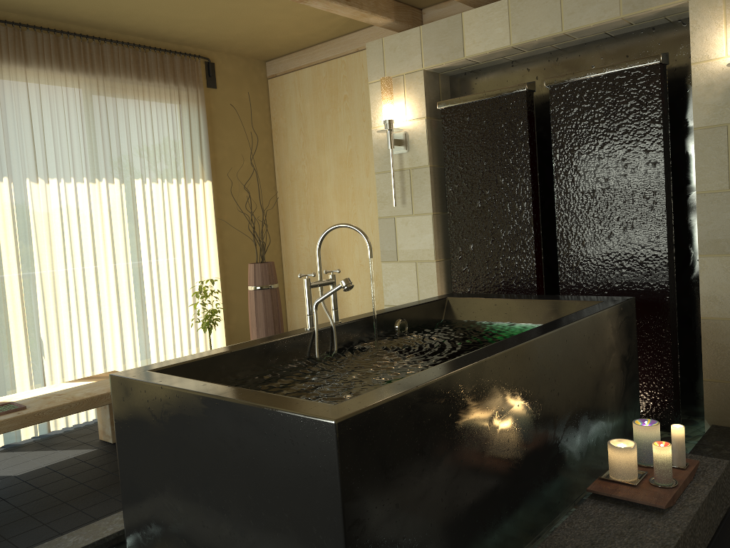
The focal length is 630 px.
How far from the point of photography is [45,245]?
4035 millimetres

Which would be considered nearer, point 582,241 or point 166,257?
point 582,241

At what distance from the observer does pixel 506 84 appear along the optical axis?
4.02 m

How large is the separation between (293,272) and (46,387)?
2.34 meters

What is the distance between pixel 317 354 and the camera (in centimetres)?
275

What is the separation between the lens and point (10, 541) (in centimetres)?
261

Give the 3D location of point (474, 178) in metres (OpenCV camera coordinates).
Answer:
(0.68, -0.53, 3.90)

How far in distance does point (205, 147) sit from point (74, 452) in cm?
243

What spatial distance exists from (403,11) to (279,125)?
163 centimetres

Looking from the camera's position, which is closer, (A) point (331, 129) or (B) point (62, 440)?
(B) point (62, 440)

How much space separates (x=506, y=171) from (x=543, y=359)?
5.65 ft

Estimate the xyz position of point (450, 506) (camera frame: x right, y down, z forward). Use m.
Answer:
(0.25, 0.70, 1.83)

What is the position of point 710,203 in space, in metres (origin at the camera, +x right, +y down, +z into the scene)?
(1.67, -0.29, 3.06)

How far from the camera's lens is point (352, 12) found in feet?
12.9

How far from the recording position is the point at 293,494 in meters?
1.59

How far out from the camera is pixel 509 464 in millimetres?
2096

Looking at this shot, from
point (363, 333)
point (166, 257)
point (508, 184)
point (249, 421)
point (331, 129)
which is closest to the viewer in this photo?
point (249, 421)

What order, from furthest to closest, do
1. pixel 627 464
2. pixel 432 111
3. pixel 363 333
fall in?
1. pixel 432 111
2. pixel 363 333
3. pixel 627 464

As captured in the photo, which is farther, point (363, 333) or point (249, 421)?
point (363, 333)

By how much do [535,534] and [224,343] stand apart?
3.33 metres

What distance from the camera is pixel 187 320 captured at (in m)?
4.81

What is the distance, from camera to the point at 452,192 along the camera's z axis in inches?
158

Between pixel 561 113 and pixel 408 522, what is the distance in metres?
2.57
